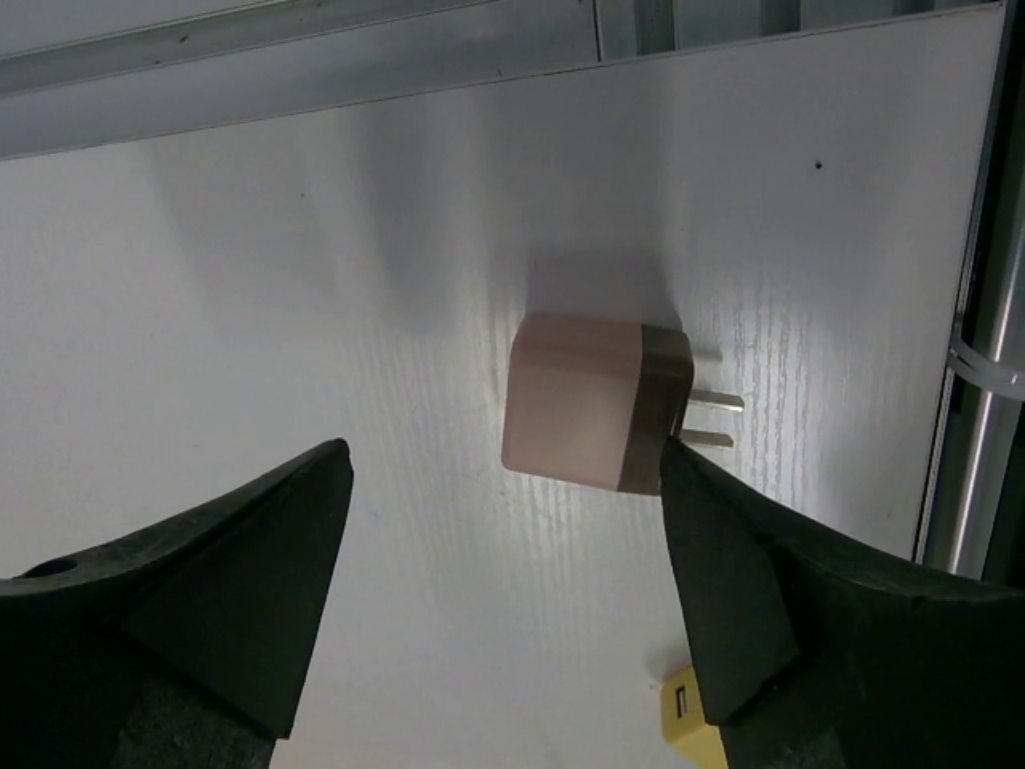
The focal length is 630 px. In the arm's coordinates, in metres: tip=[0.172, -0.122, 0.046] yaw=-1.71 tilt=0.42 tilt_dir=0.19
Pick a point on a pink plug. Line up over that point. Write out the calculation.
Pink plug: at (596, 402)
Spot straight below the gripper: (513, 425)
Offset right in the picture ~ 0.021 m
Offset up in the picture ~ 0.010 m
Picture right, in the arm's axes = (cos(yaw), sin(yaw)) = (cos(-1.71), sin(-1.71)) = (-0.139, -0.990)
Picture up, in the arm's axes = (-sin(yaw), cos(yaw)) = (0.990, -0.139)
Move = offset right * picture right + offset up * picture up = 0.021 * (-0.139, -0.990) + 0.010 * (0.990, -0.139) = (0.007, -0.022) m
New position = tip + move = (0.172, -0.122) + (0.007, -0.022) = (0.179, -0.144) m
Length of the move = sqrt(0.007**2 + (-0.022)**2) = 0.023 m
Lined up before moving (within 0.02 m)? 0.023 >= 0.02, so no
